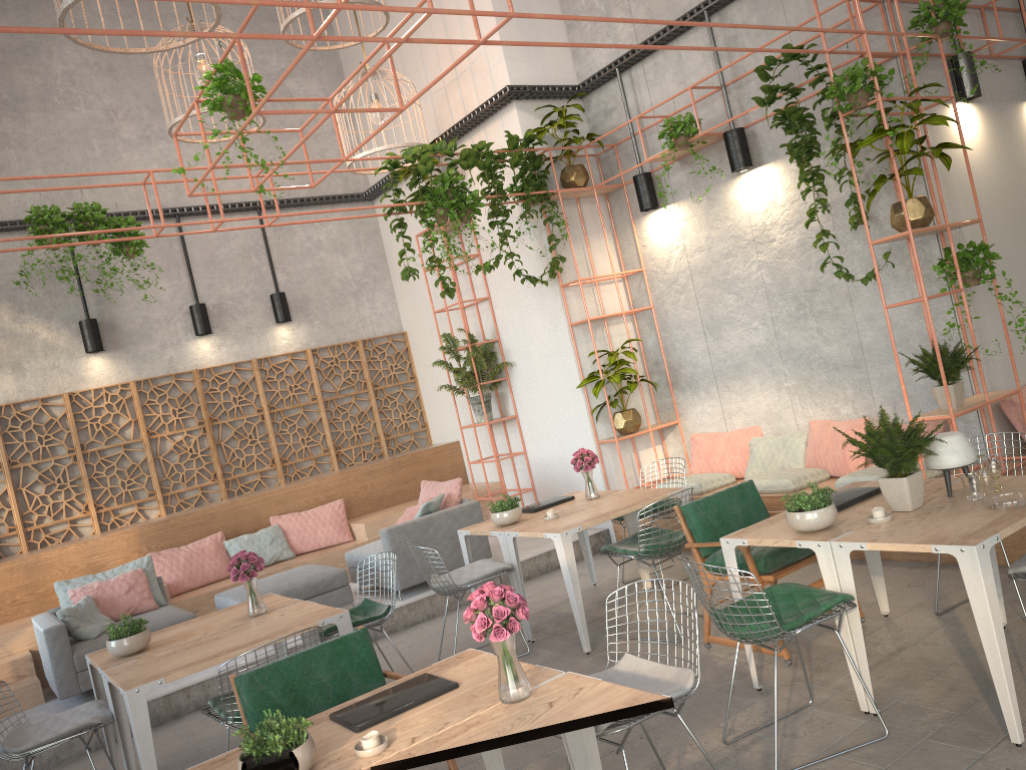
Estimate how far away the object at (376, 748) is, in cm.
290.4
